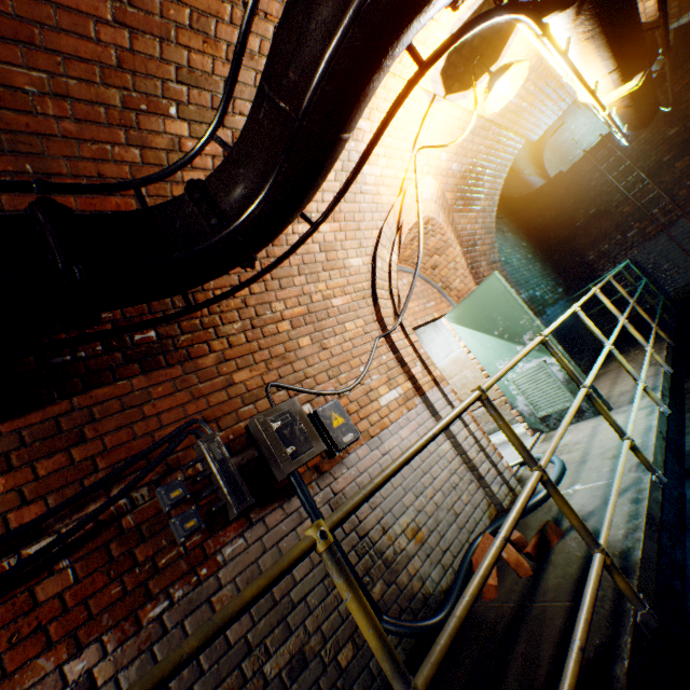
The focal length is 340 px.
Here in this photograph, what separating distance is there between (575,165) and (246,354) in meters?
10.4

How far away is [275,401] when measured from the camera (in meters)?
2.78

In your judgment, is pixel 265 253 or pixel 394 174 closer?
pixel 265 253

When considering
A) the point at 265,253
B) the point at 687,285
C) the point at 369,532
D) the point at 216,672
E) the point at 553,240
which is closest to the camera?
the point at 216,672

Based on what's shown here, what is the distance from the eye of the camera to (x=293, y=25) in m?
1.32

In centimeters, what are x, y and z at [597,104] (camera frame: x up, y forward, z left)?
(203, 291, -213)

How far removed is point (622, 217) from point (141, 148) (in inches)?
423

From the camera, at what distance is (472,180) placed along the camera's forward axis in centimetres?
536

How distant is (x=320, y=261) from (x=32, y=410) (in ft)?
7.95

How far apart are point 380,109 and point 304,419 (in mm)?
2978

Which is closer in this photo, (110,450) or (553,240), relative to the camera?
(110,450)

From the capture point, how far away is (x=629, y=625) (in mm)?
1600

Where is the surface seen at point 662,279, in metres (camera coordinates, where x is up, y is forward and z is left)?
(1.61, 8.52, -7.84)

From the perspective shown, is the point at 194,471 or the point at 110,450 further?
the point at 194,471

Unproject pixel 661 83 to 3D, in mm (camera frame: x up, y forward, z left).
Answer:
(5808, 7664, -7029)

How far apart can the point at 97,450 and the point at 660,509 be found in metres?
3.67

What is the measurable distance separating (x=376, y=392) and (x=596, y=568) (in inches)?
82.4

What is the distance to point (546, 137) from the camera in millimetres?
18109

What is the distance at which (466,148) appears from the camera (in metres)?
4.76

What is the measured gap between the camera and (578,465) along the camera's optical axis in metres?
3.31

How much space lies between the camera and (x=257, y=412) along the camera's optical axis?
2648 millimetres

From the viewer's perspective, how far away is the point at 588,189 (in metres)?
9.02

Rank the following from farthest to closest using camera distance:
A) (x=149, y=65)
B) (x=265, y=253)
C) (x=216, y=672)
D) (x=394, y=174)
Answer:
(x=394, y=174) → (x=265, y=253) → (x=149, y=65) → (x=216, y=672)
